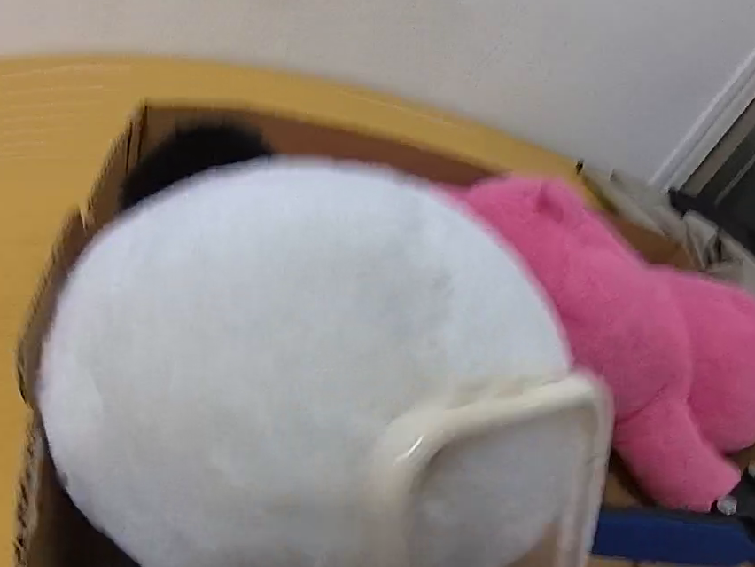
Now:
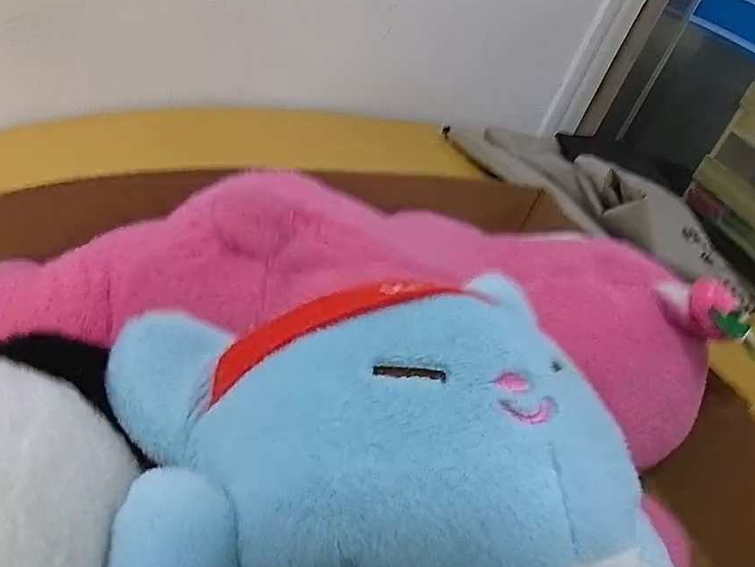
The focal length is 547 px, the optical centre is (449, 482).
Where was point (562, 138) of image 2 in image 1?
[672, 194]
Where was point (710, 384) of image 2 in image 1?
out of view
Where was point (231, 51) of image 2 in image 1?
[419, 51]
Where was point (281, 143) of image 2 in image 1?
[454, 144]
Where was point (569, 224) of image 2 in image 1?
[693, 270]
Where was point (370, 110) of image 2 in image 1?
[519, 132]
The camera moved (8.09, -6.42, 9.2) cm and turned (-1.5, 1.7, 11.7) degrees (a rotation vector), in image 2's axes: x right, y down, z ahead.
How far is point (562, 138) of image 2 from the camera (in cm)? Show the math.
Same point in image 1: (672, 194)
Lens distortion: too large to triangulate
Depth ≈ 65.2 cm
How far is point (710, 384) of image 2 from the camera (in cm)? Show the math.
Same point in image 1: out of view, so can't triangulate
Depth ≈ 28.4 cm
